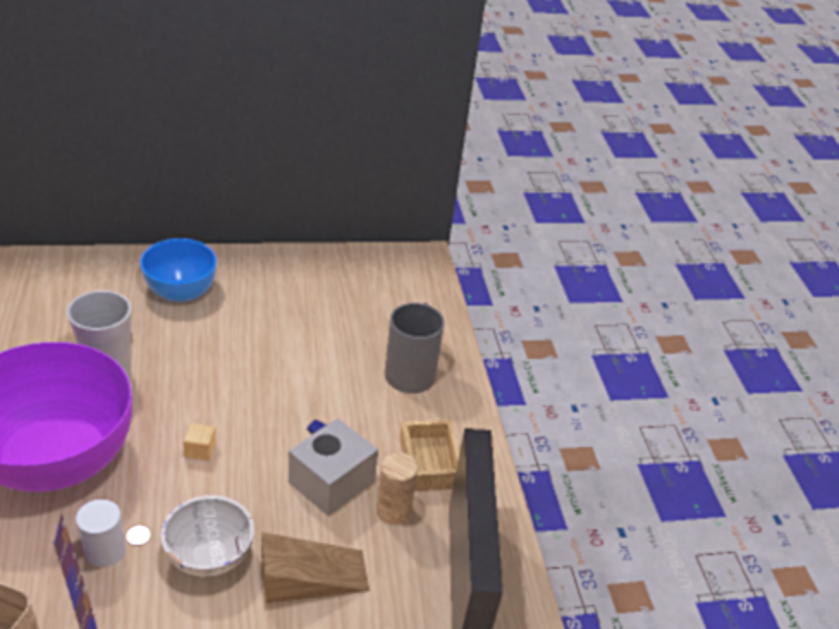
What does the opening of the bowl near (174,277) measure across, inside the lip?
9.8 cm
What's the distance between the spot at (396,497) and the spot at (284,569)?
15.5 cm
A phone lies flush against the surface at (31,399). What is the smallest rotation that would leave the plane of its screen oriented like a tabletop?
49°
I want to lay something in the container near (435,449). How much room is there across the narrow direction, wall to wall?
5.2 cm
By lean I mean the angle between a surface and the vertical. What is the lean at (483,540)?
90°
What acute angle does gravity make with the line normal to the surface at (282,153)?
90°
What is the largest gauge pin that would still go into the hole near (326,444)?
3.5 cm
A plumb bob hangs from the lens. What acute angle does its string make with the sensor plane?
40°
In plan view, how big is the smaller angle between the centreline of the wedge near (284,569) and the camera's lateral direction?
11°
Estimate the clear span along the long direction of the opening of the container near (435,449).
7.6 cm
